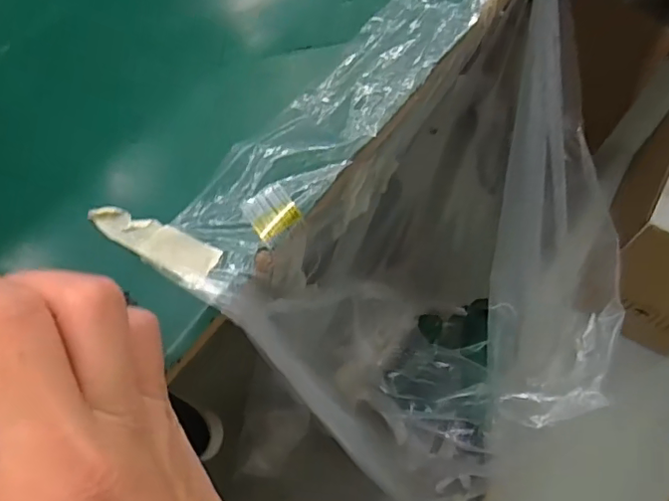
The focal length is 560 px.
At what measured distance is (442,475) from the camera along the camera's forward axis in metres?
0.754

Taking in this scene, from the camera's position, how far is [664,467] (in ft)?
2.839

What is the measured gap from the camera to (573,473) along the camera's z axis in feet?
2.819

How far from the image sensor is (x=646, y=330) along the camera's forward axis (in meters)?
0.883

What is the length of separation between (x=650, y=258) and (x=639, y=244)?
43 mm

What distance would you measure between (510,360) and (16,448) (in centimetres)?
48.9

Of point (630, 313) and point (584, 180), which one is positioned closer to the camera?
point (584, 180)

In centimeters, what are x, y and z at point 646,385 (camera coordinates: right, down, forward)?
(50.1, 22.0, 88.9)

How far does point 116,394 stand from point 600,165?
3.570ft

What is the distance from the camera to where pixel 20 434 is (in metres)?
0.127

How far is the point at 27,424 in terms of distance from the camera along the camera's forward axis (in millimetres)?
127

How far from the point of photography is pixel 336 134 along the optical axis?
25.8 centimetres

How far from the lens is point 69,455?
127 millimetres

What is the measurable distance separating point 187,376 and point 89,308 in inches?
25.42

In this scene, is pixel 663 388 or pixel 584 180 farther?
pixel 663 388

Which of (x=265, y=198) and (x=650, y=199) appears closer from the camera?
(x=265, y=198)

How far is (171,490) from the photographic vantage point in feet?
0.497

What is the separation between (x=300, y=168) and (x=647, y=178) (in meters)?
0.747

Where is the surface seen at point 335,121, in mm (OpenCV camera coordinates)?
(0, -57, 261)

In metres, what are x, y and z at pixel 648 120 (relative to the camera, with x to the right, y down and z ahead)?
(0.556, -0.225, 1.022)

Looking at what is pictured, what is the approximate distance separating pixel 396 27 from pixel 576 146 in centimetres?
22.5

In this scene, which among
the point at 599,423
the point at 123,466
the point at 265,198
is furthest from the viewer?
the point at 599,423

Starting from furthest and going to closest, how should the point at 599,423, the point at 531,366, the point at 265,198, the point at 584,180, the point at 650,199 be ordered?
the point at 599,423 > the point at 650,199 > the point at 531,366 > the point at 584,180 > the point at 265,198
